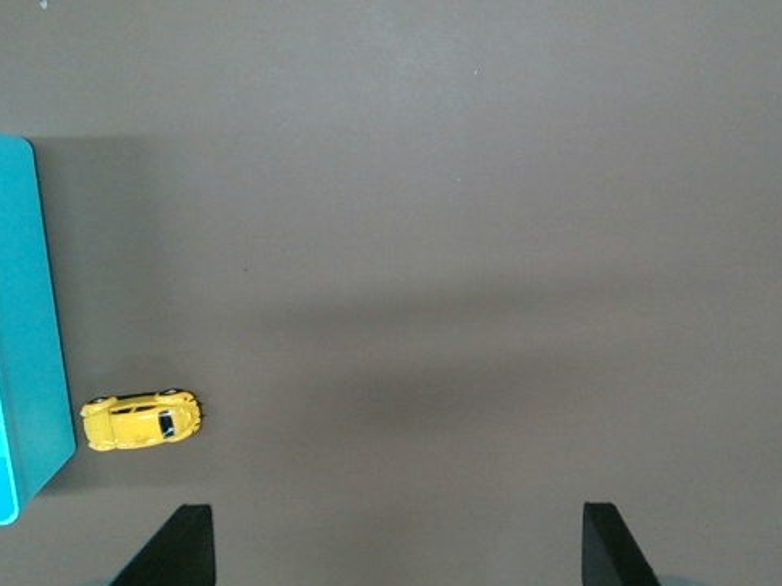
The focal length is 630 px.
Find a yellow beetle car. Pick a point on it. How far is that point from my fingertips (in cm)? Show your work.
Where the fingertips would meet: pixel (400, 514), depth ≈ 16.4 cm
Yellow beetle car: pixel (141, 420), depth ≈ 55.9 cm
Ahead = object depth − fingertip depth = 55.9 − 16.4 = 39.5 cm
Right of the fingertips ≈ -25.8 cm
Down from the fingertips ≈ 6.6 cm
Total distance = √(ahead² + right² + down²) = √(39.5² + (-25.8)² + 6.6²) = 47.6 cm
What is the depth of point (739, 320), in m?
0.574
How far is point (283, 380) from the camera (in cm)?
58.4
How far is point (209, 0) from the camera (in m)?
0.512
